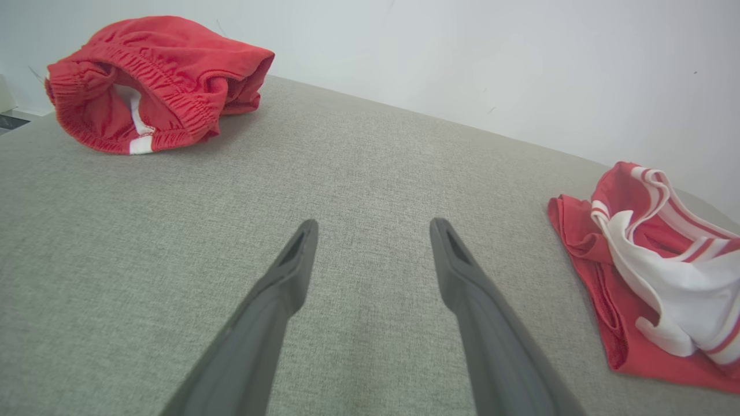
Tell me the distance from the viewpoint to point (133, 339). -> 5.4 in
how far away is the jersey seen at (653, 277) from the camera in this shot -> 7.1 in
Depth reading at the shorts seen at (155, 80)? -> 7.4 in
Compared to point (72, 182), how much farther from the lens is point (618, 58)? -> 13.2 in
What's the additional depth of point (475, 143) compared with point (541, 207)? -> 3.8 in
